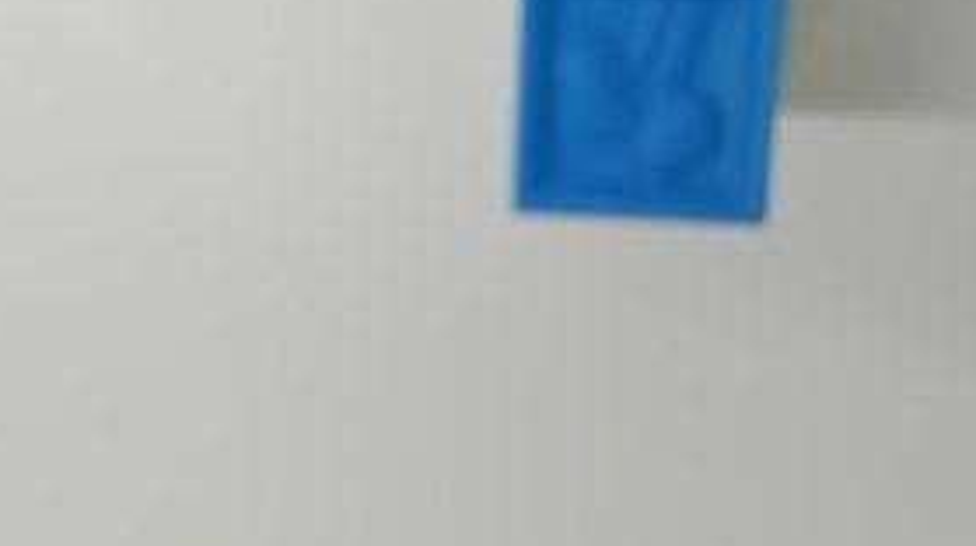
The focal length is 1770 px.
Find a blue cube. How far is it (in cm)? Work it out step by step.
Location: (648, 26)
Opposite edges: (521, 59), (776, 70)
Size in pixels = √((776 − 521)² + (70 − 59)²) = 255 px
Physical size ≈ 5.2 cm
Depth = focal length × physical size ÷ size in pixels = 1770 × 5.2 ÷ 255 = 36.1 cm
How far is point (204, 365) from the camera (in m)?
0.487
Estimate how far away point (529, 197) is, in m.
0.365
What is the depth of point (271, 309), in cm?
48.2
